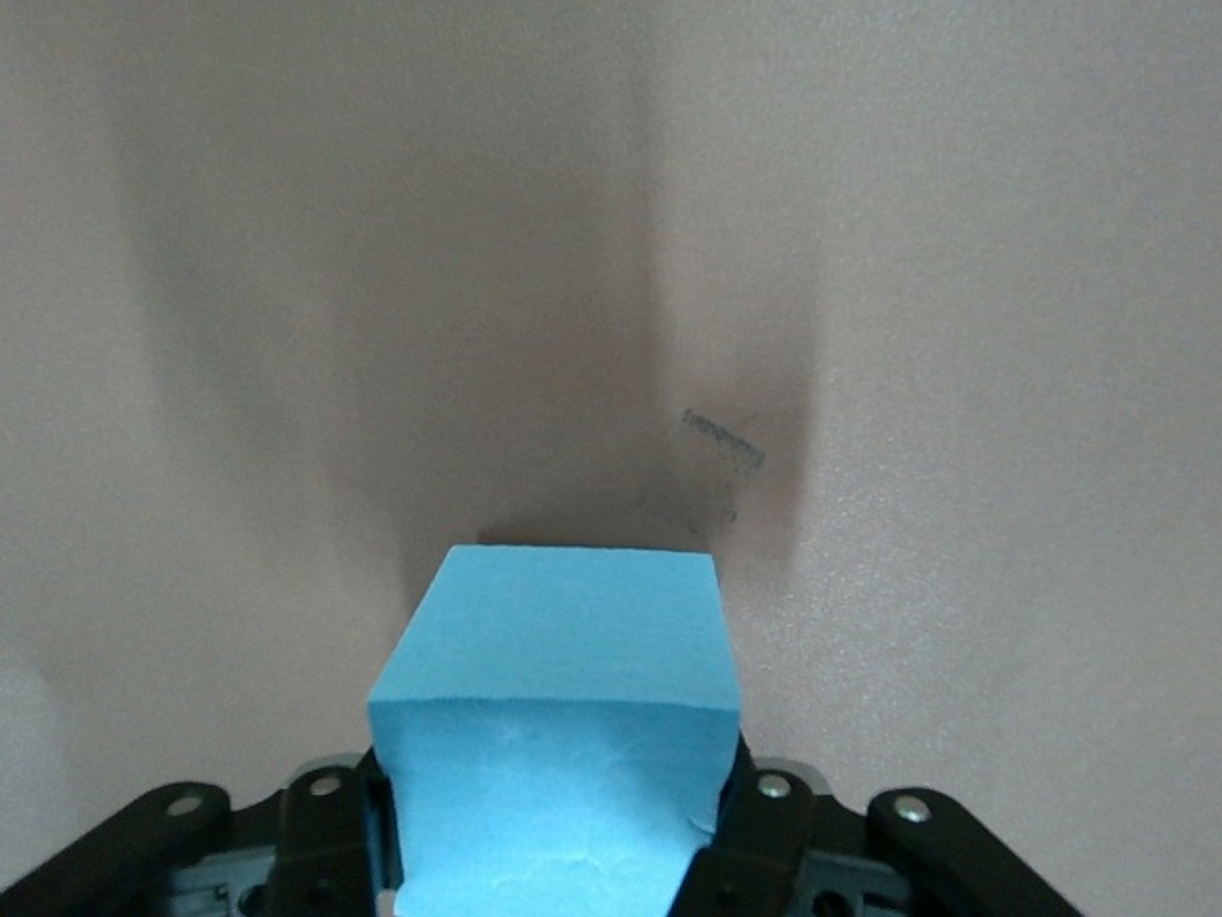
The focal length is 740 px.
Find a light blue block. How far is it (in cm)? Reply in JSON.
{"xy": [554, 702], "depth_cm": 11.7}
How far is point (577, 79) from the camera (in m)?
0.142
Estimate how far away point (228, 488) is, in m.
0.173
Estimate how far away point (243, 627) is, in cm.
18.4
